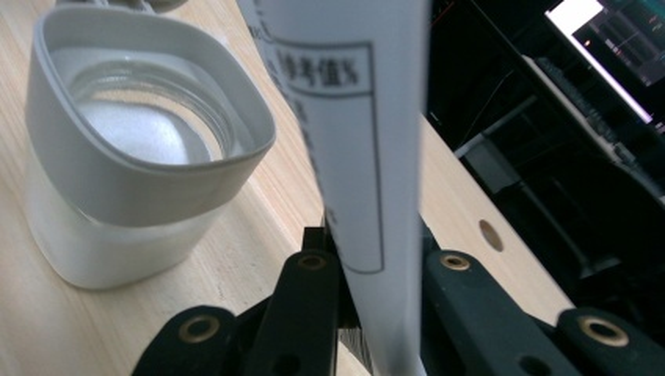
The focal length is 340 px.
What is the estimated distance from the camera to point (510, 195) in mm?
1292

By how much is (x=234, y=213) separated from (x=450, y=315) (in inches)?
7.63

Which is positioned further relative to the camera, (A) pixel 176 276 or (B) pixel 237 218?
(B) pixel 237 218

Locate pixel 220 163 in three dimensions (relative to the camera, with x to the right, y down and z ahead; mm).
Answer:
(-38, -8, 116)

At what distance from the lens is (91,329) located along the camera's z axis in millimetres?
153

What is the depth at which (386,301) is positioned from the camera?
65mm

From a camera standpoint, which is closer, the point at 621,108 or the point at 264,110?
the point at 264,110

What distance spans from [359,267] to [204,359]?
0.094ft

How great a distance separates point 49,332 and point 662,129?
2112 mm

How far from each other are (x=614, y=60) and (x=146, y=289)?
6.609ft

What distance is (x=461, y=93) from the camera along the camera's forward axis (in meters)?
1.759

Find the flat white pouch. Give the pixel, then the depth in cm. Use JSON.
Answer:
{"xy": [353, 118], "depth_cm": 4.4}

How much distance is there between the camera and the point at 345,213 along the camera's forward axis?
5.4cm

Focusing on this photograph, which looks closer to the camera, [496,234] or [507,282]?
[507,282]

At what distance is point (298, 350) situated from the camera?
0.053 meters

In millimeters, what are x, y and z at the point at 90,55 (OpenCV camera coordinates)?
(-91, -50, 127)

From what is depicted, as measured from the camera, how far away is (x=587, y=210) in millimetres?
1197

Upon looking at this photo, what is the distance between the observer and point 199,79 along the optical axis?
161 millimetres

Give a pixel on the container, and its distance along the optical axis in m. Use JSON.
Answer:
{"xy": [141, 188], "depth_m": 0.106}
